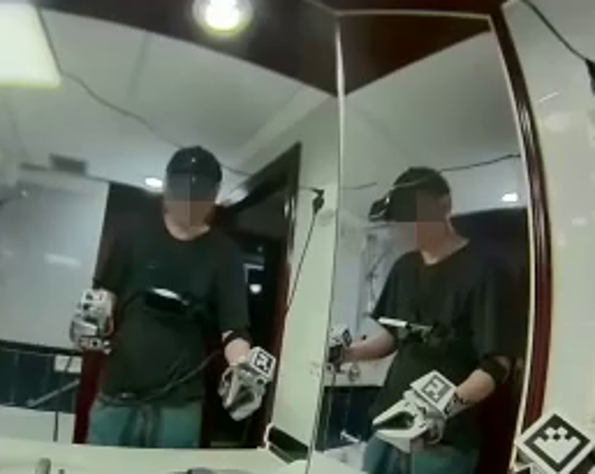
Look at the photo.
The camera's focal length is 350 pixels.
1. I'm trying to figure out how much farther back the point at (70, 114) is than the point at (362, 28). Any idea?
62 centimeters
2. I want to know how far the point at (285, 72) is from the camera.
101 centimeters
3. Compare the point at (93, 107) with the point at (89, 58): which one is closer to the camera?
The point at (89, 58)
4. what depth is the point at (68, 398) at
194 centimeters
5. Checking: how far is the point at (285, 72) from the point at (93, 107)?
101 centimeters
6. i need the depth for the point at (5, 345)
174 centimeters
